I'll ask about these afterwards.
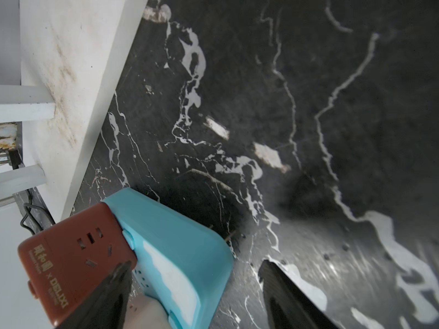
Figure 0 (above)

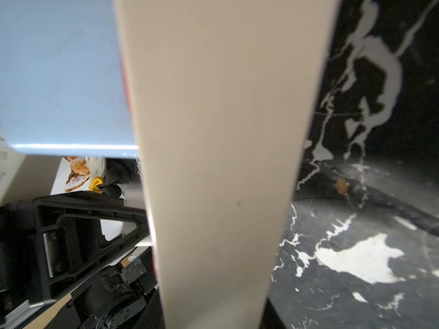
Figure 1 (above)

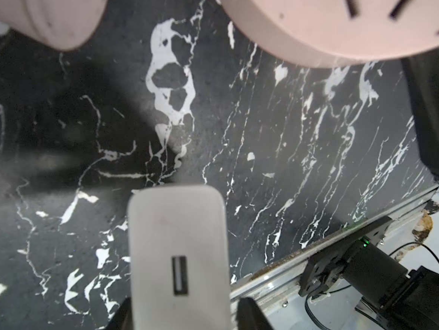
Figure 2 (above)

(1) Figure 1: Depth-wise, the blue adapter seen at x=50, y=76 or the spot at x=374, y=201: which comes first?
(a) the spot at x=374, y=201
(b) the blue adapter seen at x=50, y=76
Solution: (b) the blue adapter seen at x=50, y=76
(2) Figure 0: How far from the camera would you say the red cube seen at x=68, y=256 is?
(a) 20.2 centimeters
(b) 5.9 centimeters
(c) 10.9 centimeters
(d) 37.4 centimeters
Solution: (c) 10.9 centimeters
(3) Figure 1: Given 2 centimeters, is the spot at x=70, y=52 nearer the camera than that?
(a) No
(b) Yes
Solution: (a) No
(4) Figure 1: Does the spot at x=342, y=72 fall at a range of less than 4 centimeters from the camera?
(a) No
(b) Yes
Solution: (a) No
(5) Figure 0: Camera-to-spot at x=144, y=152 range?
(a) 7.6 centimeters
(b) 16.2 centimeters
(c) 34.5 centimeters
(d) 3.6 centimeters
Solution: (b) 16.2 centimeters
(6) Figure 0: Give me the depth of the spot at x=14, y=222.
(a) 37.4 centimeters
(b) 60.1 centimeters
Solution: (b) 60.1 centimeters
